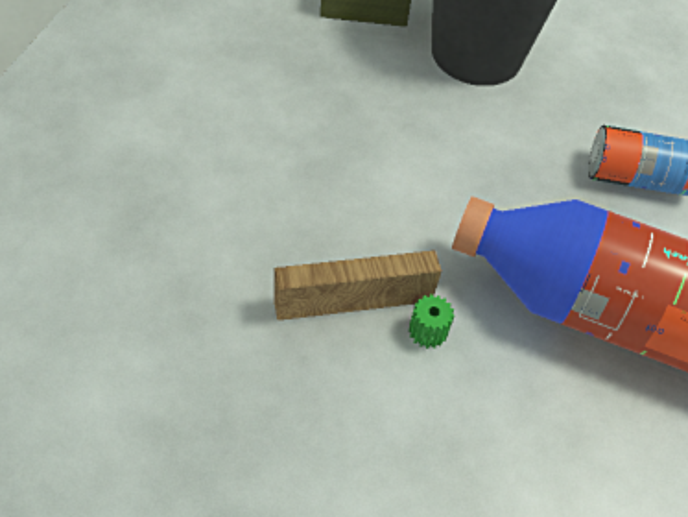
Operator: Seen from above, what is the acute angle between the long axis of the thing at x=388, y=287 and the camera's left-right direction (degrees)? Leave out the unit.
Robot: 11
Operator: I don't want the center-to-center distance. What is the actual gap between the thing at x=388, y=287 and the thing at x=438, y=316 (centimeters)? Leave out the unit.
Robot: 0.7
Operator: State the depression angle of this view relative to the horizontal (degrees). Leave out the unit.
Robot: 53
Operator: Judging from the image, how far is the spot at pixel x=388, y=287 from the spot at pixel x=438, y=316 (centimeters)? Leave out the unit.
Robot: 3.0
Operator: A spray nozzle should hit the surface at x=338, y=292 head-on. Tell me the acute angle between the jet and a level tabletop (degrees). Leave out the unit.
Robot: 1
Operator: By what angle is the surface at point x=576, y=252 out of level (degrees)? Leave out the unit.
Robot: 30
